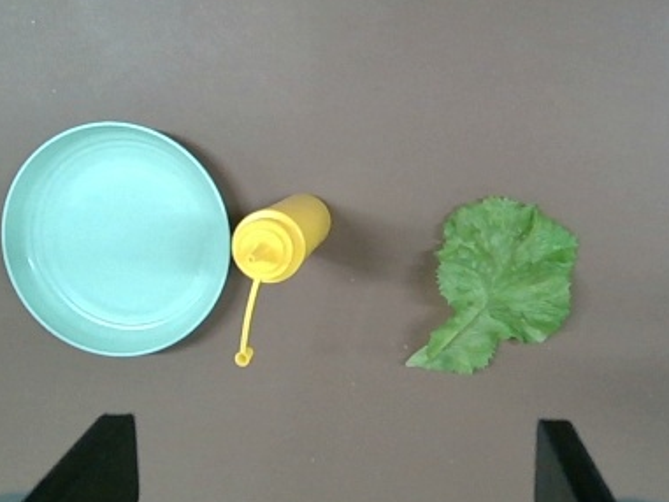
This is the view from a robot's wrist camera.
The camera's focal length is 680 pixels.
<question>How far apart are the jaw tips and the leaf at (506, 255), in centimetres?</question>
<answer>About 40.6 centimetres.</answer>
